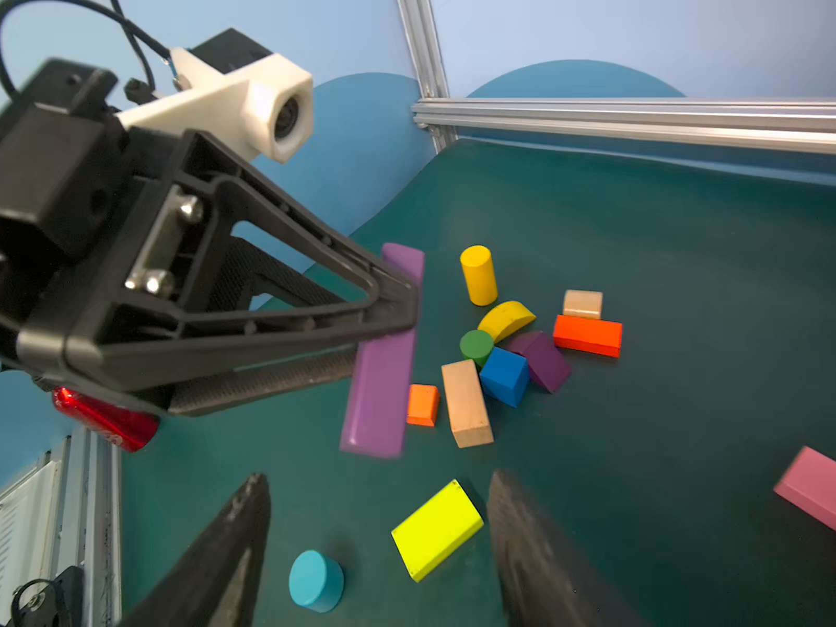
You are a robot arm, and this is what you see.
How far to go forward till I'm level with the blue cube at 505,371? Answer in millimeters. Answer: about 178 millimeters
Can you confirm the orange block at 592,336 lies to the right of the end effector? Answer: yes
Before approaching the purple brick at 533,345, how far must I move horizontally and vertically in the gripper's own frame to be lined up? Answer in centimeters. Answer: 14 centimeters right, 8 centimeters down
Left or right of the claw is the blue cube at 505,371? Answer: right
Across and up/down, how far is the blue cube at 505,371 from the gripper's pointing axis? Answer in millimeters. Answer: 111 millimeters right, 99 millimeters down
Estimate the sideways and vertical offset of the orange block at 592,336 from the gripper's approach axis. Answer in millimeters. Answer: 192 millimeters right, 80 millimeters down
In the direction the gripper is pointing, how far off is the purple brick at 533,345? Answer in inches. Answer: about 8 inches
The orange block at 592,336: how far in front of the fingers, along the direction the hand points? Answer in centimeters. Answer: about 20 centimeters
